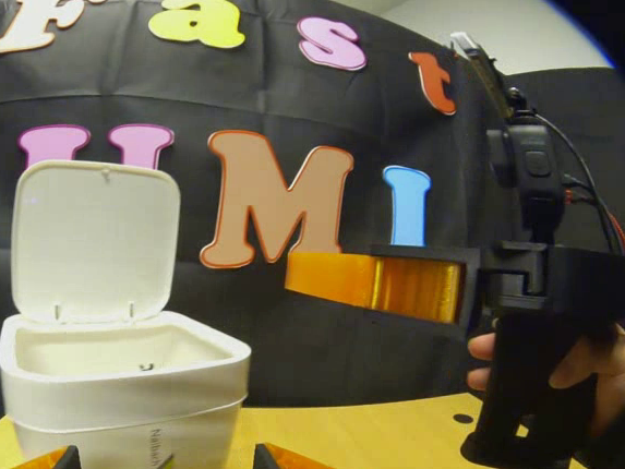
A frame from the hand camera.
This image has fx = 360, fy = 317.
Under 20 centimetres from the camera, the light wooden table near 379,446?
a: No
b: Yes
a
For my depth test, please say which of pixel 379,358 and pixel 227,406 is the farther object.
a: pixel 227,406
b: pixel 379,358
b
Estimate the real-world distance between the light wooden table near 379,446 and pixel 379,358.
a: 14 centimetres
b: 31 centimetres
b
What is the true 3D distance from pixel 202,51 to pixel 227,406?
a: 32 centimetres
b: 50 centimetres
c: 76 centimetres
c
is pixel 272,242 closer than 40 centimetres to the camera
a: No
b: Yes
a
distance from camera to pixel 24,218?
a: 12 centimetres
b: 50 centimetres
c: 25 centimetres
c
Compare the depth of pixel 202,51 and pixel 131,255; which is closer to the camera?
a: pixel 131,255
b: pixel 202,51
a
